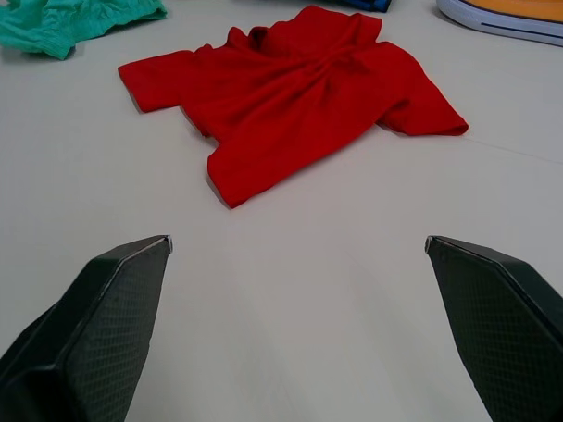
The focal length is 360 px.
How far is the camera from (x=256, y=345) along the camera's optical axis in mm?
192

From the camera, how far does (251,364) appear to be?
0.608 feet

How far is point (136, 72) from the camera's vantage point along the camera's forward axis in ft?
1.385

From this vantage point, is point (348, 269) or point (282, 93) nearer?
point (348, 269)

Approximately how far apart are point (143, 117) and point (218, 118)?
89 millimetres

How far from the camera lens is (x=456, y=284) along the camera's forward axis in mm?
87

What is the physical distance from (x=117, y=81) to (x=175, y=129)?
5.53 inches

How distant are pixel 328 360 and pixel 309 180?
0.145m

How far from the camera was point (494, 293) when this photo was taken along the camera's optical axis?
0.071 metres

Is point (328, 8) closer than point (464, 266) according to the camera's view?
No

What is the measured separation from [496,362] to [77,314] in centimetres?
7.8

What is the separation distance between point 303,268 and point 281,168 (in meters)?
0.100

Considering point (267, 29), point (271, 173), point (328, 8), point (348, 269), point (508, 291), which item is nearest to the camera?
point (508, 291)

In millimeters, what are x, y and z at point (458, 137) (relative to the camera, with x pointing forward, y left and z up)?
(315, -156, 64)

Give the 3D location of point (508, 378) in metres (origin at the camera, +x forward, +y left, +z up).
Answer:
(0.067, -0.043, -0.032)

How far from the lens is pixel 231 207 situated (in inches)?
10.63

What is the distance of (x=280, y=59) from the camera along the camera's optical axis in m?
0.418

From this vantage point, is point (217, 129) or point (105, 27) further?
point (105, 27)

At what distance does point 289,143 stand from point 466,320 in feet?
0.841

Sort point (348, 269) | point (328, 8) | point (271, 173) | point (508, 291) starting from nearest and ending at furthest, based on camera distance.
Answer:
1. point (508, 291)
2. point (348, 269)
3. point (271, 173)
4. point (328, 8)

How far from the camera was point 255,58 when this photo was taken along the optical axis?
0.419 m

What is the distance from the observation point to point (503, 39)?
45.0 centimetres

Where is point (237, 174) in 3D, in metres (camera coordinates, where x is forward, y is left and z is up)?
(0.292, 0.035, 0.029)
